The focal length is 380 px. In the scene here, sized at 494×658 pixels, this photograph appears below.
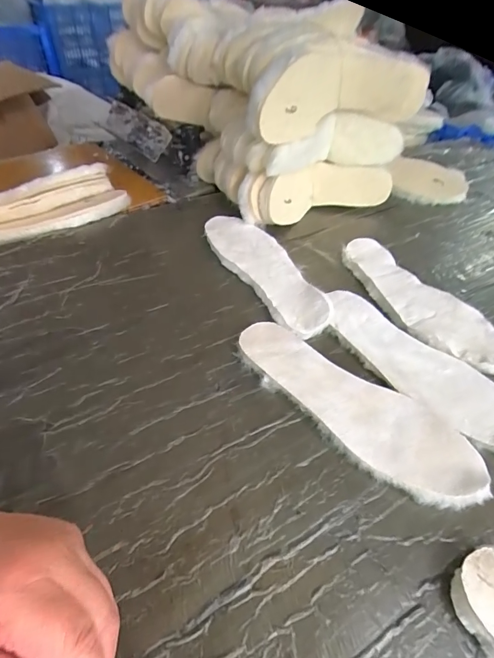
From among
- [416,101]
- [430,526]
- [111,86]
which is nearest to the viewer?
[430,526]

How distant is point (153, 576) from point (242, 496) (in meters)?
0.09

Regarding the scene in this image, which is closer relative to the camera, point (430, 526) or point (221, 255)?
point (430, 526)

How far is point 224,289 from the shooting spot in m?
0.53

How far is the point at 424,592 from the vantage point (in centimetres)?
29.2

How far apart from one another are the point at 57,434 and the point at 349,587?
11.30 inches

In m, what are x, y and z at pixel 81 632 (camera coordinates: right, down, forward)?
(-0.074, 0.136, 0.169)

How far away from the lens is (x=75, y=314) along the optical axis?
0.48m

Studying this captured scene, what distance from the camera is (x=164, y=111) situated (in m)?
0.68

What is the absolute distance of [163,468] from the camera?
13.70 inches

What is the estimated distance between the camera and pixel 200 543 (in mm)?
306

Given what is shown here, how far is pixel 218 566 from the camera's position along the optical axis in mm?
296

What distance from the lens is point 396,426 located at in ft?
1.24

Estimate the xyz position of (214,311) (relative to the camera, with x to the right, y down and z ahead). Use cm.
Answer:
(-4.3, -2.3, 49.6)

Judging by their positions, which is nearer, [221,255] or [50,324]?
[50,324]

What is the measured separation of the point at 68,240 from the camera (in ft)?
1.90

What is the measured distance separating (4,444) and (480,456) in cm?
44.5

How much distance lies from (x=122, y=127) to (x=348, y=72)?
507 millimetres

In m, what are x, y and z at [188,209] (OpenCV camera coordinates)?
(-0.102, -0.210, 0.666)

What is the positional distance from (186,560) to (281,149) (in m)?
0.50

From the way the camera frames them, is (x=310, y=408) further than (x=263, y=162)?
No

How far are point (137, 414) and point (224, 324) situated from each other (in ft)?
0.52

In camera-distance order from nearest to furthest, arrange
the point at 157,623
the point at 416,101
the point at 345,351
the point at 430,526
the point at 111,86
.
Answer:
the point at 157,623, the point at 430,526, the point at 345,351, the point at 416,101, the point at 111,86
